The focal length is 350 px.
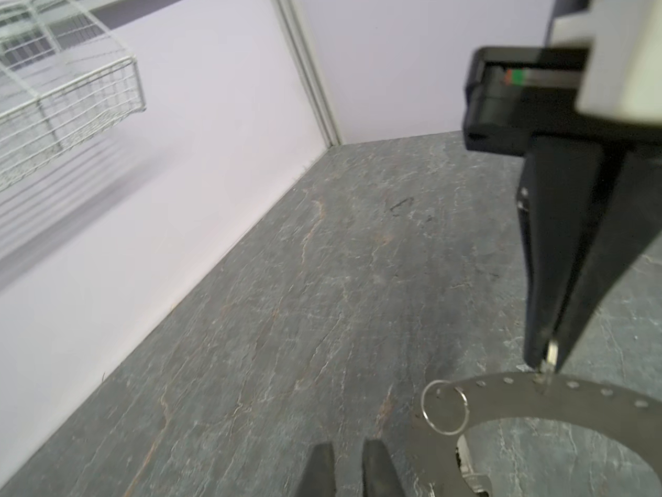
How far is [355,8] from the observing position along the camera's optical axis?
0.70 meters

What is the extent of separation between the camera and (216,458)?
0.34 m

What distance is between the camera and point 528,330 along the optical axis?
5.18 inches

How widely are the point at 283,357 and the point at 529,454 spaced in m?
0.26

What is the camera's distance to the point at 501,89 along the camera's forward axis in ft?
0.40

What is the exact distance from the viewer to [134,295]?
0.57 m

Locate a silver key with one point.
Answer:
(467, 463)

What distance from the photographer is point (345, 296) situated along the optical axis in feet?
1.46

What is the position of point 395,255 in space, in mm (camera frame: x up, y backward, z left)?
(-9, -467, -87)

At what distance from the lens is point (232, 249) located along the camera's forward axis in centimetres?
65.4

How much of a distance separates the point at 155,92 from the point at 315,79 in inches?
14.55

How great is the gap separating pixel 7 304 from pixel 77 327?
0.08 meters

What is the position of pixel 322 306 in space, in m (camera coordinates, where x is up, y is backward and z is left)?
(-0.069, -0.446, 0.009)

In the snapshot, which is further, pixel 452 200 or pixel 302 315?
pixel 452 200

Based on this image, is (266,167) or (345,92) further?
(345,92)

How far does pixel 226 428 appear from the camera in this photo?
1.190 ft

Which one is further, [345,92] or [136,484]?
[345,92]

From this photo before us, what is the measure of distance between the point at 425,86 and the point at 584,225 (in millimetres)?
673
